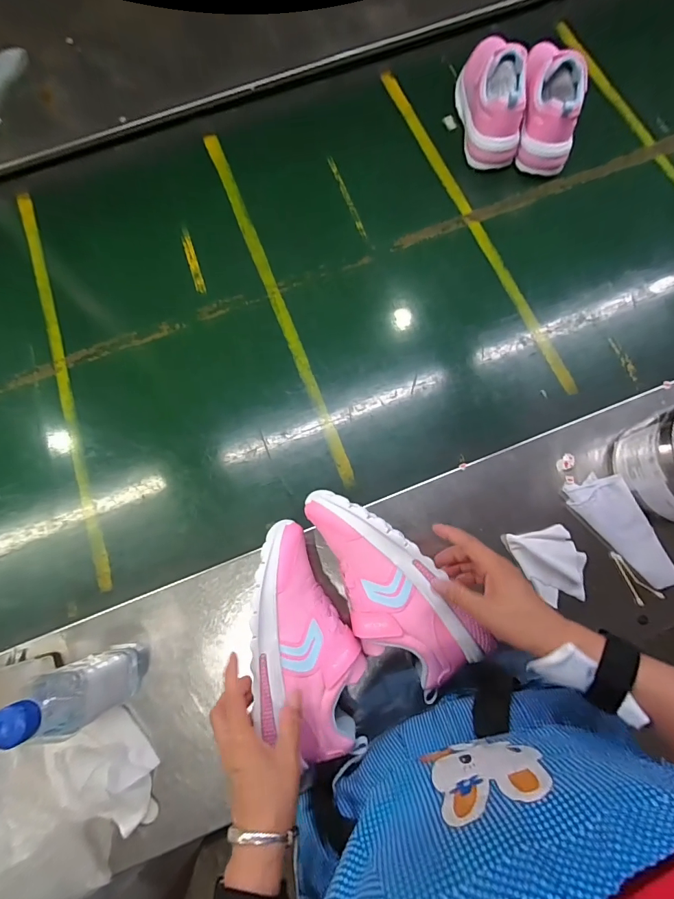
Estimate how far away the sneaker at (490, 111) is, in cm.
66.9
